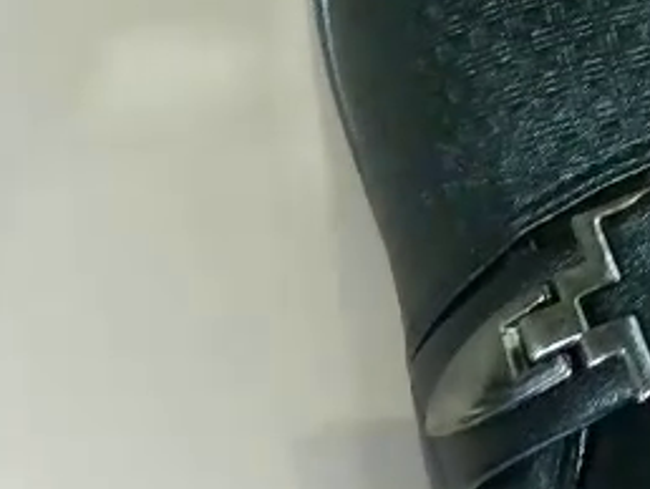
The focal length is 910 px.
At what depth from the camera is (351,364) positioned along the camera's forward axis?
0.589ft

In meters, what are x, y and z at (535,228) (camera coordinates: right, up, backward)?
(0.027, 0.002, -0.114)

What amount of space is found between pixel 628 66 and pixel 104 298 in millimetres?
105

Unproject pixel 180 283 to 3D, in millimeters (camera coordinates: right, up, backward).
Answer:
(-27, -7, -170)

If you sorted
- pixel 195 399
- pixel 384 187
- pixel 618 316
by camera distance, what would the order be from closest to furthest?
pixel 618 316 → pixel 384 187 → pixel 195 399

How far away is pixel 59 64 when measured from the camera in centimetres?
15.5

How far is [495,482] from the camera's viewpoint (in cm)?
11.8

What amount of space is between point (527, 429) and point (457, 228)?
0.03 metres

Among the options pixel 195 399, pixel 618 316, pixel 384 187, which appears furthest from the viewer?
pixel 195 399

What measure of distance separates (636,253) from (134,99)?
94mm

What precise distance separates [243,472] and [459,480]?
70mm

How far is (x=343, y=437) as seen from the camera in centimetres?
18.4

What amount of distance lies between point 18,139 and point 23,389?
49 mm

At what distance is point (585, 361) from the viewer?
4.10 inches

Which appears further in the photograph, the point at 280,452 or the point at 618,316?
the point at 280,452

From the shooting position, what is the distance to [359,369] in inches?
7.10

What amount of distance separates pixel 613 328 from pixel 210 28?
9.1 cm

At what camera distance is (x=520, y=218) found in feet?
0.38

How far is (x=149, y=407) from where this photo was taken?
6.94 inches

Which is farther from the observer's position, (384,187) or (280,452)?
(280,452)

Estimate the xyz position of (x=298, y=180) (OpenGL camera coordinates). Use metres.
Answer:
(-0.005, 0.012, -0.167)

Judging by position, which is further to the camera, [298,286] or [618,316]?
[298,286]

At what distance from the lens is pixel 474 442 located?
120mm
